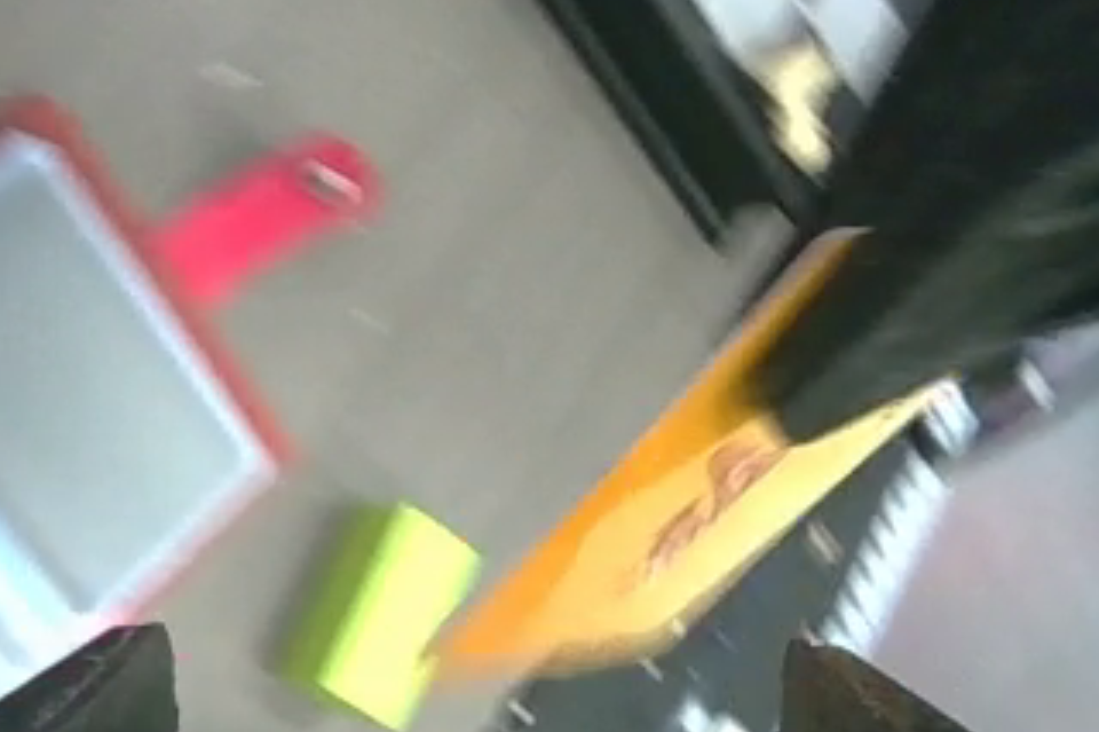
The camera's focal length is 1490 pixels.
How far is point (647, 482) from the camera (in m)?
0.181
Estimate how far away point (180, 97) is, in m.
0.351
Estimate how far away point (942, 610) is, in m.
0.574
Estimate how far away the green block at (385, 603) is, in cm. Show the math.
Physical size: about 5.0 cm
Edges: (340, 701), (426, 517)
Size in the image = sqrt((426 - 340)^2 + (701 - 517)^2) = 203 px
Depth = focal length * physical size / size in the image = 1490 * 5.0 / 203 = 36.7 cm
